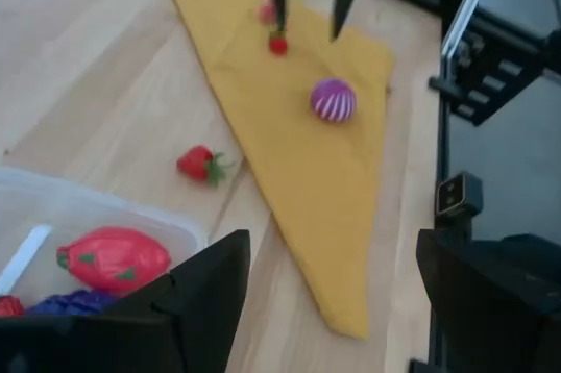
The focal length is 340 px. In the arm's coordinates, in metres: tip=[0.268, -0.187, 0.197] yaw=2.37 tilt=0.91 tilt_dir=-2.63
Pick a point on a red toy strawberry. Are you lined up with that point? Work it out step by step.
Red toy strawberry: at (197, 164)
Where the gripper would land if lowered vertically: (235, 325)
Error right in the image ≈ -0.052 m
Error up in the image ≈ 0.135 m
Image right, in the arm's axes = (cos(yaw), sin(yaw)) = (cos(2.37), sin(2.37)) = (-0.717, 0.697)
Image up, in the arm's axes = (-sin(yaw), cos(yaw)) = (-0.697, -0.717)
Move = error right × image right + error up × image up = -0.052 × (-0.717, 0.697) + 0.135 × (-0.697, -0.717) = (-0.057, -0.133) m
Target = tip + move = (0.268, -0.187) + (-0.057, -0.133) = (0.211, -0.320) m
Distance to move = √((-0.057)² + (-0.133)²) = 0.145 m
Lined up (within 0.02 m)? 0.145 ≥ 0.02, so no
